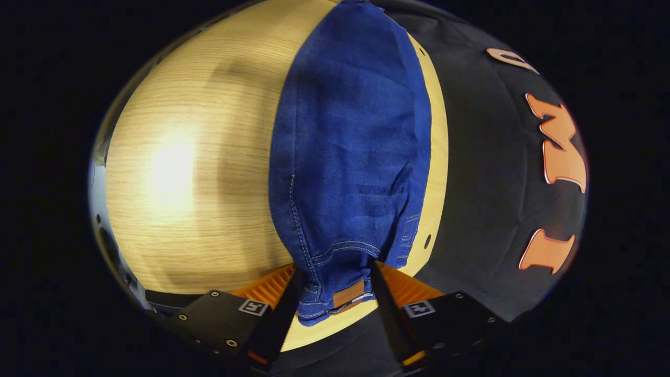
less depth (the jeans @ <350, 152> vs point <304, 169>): Point <304, 169>.
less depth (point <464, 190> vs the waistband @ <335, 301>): The waistband @ <335, 301>.
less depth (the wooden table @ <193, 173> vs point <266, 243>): The wooden table @ <193, 173>.
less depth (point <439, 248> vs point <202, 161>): Point <202, 161>.
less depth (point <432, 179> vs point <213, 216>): Point <213, 216>.
